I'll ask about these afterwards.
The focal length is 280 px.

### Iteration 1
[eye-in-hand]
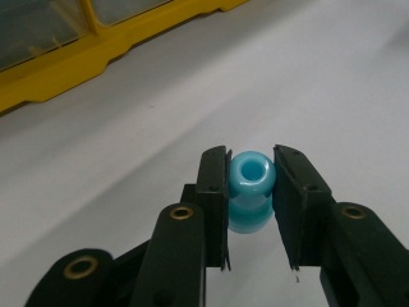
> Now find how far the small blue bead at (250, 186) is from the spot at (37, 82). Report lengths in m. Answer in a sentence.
distance from the spot at (37, 82) to the small blue bead at (250, 186) is roughly 0.176m
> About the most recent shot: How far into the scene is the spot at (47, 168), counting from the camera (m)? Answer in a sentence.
The depth of the spot at (47, 168) is 0.177m.

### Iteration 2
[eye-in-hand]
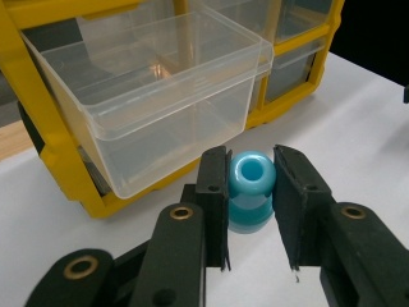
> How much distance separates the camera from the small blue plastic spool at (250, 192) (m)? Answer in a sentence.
The camera sees the small blue plastic spool at (250, 192) at a depth of 0.089m.

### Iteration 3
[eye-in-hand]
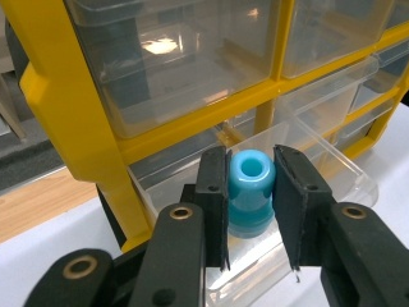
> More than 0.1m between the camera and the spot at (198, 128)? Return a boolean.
True
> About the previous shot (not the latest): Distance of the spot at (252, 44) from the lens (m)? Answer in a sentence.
From the lens, the spot at (252, 44) is about 0.180m away.
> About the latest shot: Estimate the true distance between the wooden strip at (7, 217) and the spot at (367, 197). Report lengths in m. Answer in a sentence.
The distance of the wooden strip at (7, 217) from the spot at (367, 197) is about 0.444m.
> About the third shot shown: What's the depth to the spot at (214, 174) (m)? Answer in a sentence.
The camera is separated from the spot at (214, 174) by 0.085m.
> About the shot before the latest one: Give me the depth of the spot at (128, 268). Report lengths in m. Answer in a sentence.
Judging by eye, the spot at (128, 268) is 0.068m from the camera.
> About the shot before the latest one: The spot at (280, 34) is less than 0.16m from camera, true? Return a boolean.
False
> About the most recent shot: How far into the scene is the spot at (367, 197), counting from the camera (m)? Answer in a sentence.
From the lens, the spot at (367, 197) is about 0.155m away.
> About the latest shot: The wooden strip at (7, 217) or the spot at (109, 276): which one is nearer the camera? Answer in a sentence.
From the camera's viewpoint, the closer of the wooden strip at (7, 217) and the spot at (109, 276) is the spot at (109, 276).
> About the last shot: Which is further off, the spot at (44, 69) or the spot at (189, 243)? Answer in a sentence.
Out of the spot at (44, 69) and the spot at (189, 243), the one further from the camera is the spot at (44, 69).
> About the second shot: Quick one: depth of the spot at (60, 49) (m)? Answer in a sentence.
Measured from the camera, the spot at (60, 49) is 0.167m away.
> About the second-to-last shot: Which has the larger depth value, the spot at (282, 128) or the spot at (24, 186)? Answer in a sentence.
Comparing how far the spot at (282, 128) and the spot at (24, 186) are from the camera, the farther is the spot at (282, 128).
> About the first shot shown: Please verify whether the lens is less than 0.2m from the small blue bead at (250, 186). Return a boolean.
True
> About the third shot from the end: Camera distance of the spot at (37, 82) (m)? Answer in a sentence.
Judging by eye, the spot at (37, 82) is 0.193m from the camera.
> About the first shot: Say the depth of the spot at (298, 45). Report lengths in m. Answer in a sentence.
Looking through the camera, the spot at (298, 45) is about 0.254m away.
